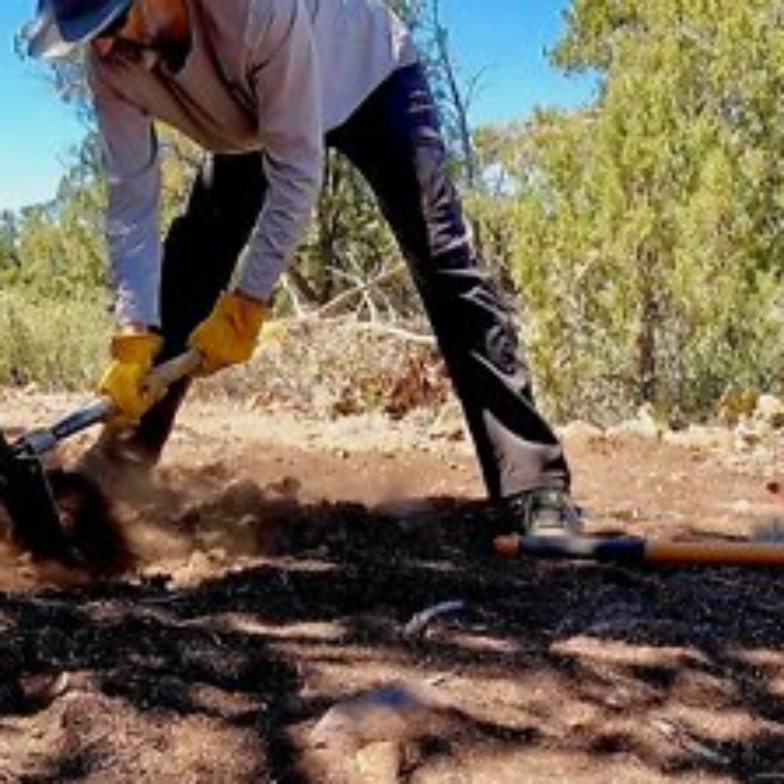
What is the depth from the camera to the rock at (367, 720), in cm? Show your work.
Edges: (314, 723), (442, 704)
Real size across the view ≈ 15.6 cm
Size in the image = √((442 − 314)² + (723 − 704)²) = 129 px
Focal length ≈ 1420 px
Distance = focal length × real size / size in the image = 1420 × 15.6 / 129 = 171.7 cm
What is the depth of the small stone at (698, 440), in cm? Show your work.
Edges: (661, 434), (745, 444)
Real size across the view ≈ 27.6 cm
Size in the image = √((745 − 661)² + (444 − 434)²) = 85 px
Distance = focal length × real size / size in the image = 1420 × 27.6 / 85 = 461.1 cm
